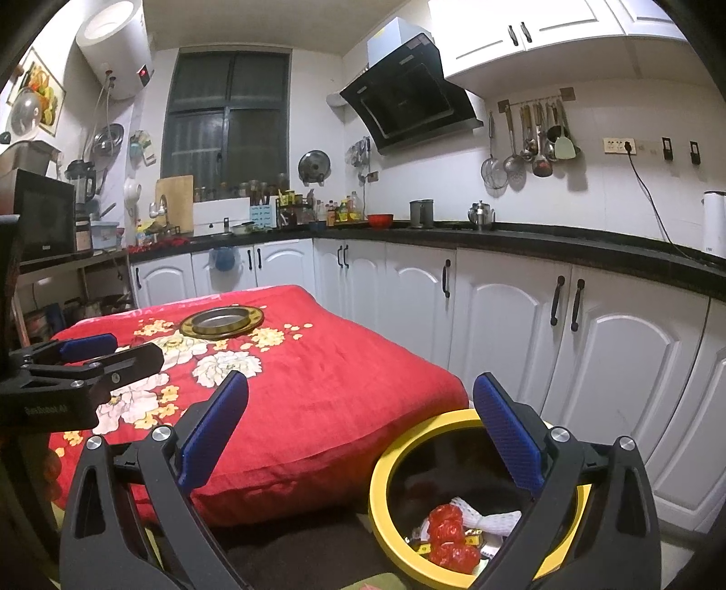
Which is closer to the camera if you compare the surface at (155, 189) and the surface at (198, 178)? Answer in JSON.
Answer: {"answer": "surface at (155, 189)"}
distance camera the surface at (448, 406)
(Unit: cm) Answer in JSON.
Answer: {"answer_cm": 36}
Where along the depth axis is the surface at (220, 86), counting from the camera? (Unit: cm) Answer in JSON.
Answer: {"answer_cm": 177}
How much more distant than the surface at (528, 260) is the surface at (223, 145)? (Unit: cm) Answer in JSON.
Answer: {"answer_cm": 131}
